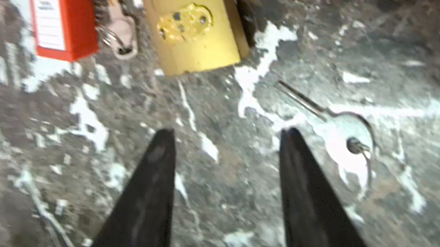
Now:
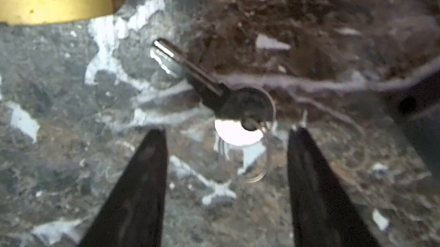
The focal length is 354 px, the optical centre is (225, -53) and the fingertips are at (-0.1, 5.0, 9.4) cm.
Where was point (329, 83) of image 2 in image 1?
[411, 110]
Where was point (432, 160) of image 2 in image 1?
out of view
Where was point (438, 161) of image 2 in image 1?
out of view
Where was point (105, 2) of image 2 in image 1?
[234, 53]
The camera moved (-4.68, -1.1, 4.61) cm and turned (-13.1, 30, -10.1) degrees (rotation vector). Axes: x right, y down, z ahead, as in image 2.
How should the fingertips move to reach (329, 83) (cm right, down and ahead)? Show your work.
In image 1: (411, 110)
Lens distortion: small
With the camera's turn undone = (411, 110) rotated by (13.1, -30, 10.1) degrees = (187, 18)
Parallax in x = 187 - 329 = -142 px
Pixels from centre = 187 - 225 = -38 px
Depth = (focal length * move right - pixels from centre * move ahead) / parallax = (354 * (-4.68) - (-38) * 4.61) / (-142) = (-1656.72 - (-175.18)) / (-142) = -1481.54 / (-142) = 10.4 cm
Right of the camera ~ 3.0 cm
Down from the camera ~ 3.7 cm
From the fingertips = (right, down, depth) - fingertips = (3.0, 3.7, 10.4) - (-0.1, 5.0, 9.4) = (3.1, -1.3, 1.0) cm
Would closing now pinch that exact spot? maybe
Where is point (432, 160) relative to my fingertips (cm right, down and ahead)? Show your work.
In image 1: out of view, so can't triangulate
Estimated depth ~ 9.7 cm
Right of the camera ~ 5.7 cm
Down from the camera ~ 5.4 cm
From the fingertips = (right, down, depth) - fingertips = (5.7, 5.4, 9.7) - (-0.1, 5.0, 9.4) = (5.8, 0.4, 0.3) cm
Would closing now pinch that exact spot? no
